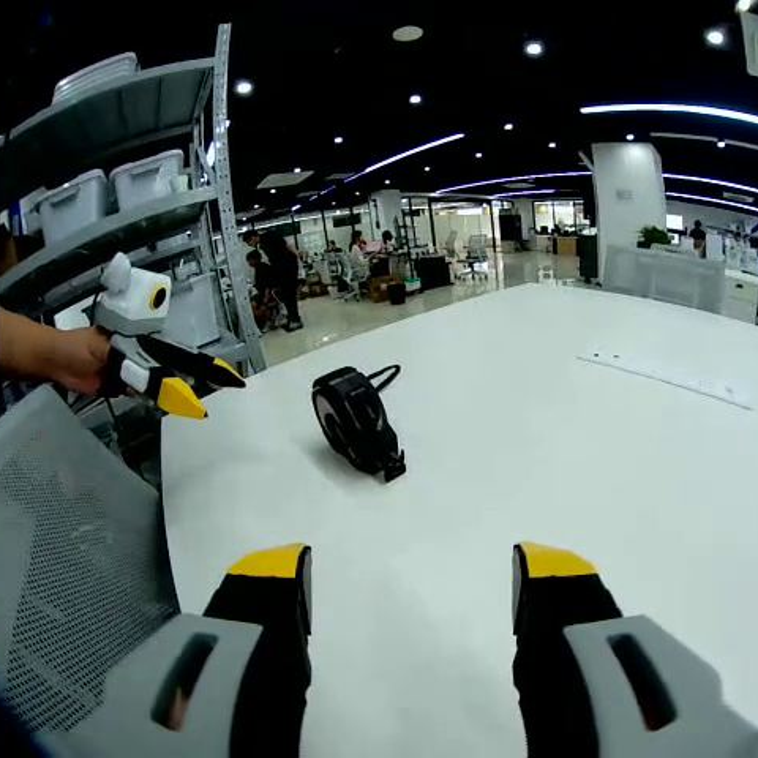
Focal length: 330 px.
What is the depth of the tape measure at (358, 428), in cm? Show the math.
Physical size ≈ 9.6 cm
Edges: (354, 368), (361, 472)
Size in the image = √((361 − 354)² + (472 − 368)²) = 104 px
Depth = focal length × physical size / size in the image = 330 × 9.6 / 104 = 30.5 cm
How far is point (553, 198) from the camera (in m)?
4.840
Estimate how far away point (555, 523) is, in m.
0.217
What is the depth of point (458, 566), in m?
0.200
